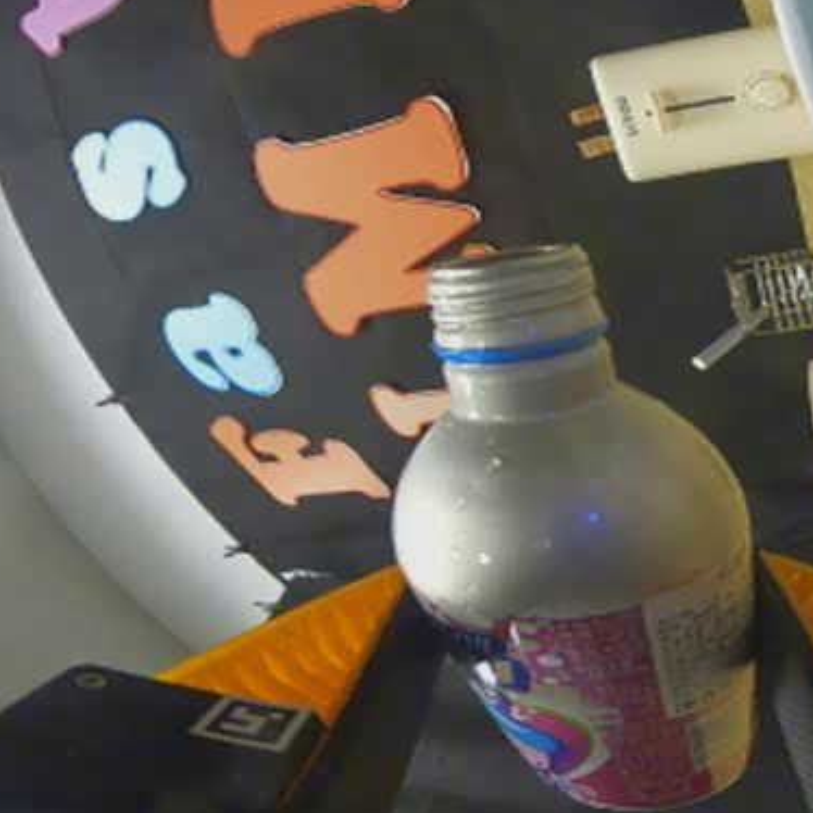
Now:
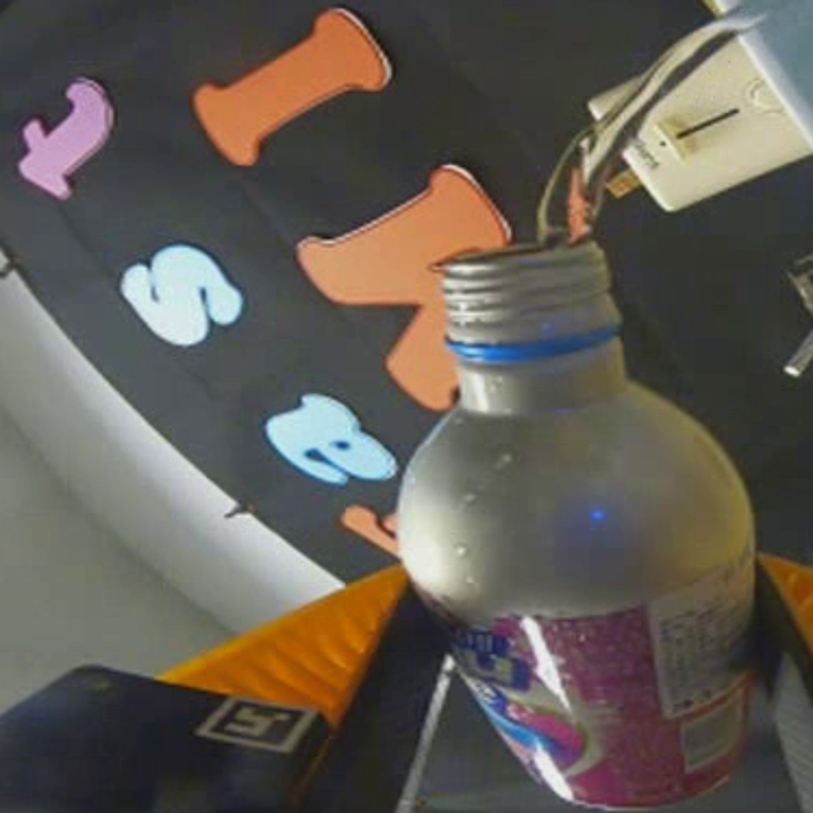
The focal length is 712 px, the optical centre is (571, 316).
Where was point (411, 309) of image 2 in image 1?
[347, 228]
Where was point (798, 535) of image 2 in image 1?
hidden
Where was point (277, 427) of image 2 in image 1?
[176, 321]
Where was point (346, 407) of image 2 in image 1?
[250, 313]
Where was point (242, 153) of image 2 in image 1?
[238, 45]
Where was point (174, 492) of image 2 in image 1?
[54, 370]
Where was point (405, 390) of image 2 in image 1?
[315, 309]
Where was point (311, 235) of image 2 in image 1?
[275, 137]
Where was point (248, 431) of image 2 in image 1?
[147, 320]
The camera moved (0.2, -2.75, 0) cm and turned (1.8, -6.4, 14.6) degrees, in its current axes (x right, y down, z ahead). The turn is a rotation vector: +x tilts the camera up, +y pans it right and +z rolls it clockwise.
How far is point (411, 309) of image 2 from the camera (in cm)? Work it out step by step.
In image 1: (347, 228)
Lens distortion: too large to triangulate
Depth by eye: about 104.1 cm
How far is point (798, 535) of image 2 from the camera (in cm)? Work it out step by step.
In image 1: hidden, so can't triangulate
Depth by eye: about 134.1 cm
